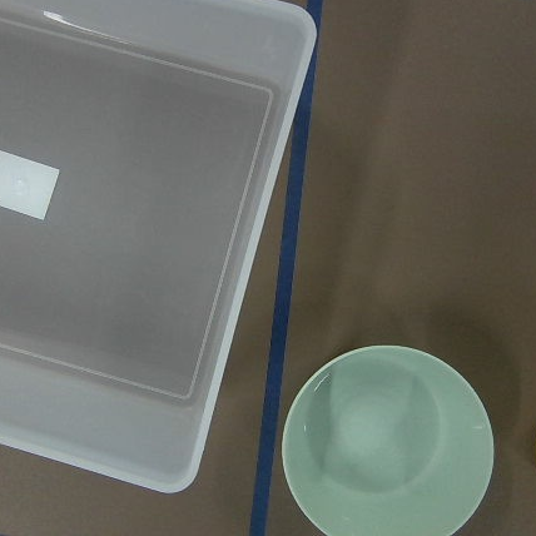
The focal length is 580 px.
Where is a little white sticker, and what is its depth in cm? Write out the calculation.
Pixel: (19, 184)
Endpoints: (11, 210), (28, 160)
Size in pixels = √((28 − 11)² + (210 − 160)²) = 53 px
True size ≈ 3.5 cm
Distance = focal length × true size ÷ size in pixels = 580 × 3.5 ÷ 53 = 38.3 cm
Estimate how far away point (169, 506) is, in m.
0.379
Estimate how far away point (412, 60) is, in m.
0.374
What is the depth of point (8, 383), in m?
0.363
